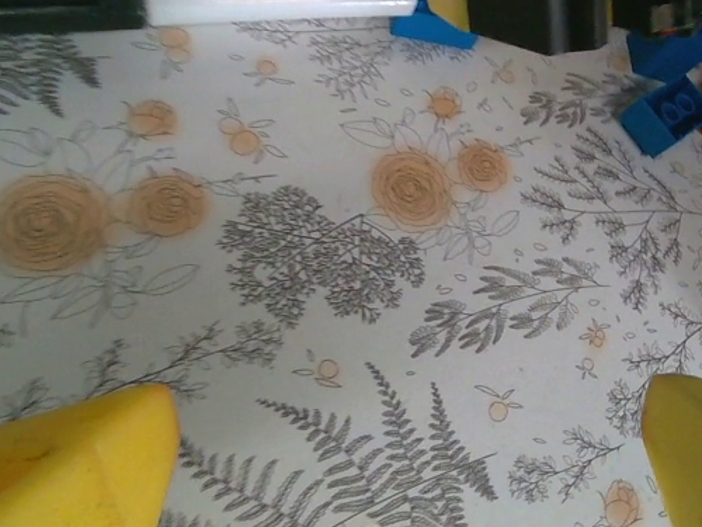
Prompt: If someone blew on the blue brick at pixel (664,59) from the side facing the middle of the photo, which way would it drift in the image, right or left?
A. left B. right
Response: B

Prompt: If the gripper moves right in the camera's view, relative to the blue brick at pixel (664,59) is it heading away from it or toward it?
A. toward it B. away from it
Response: A

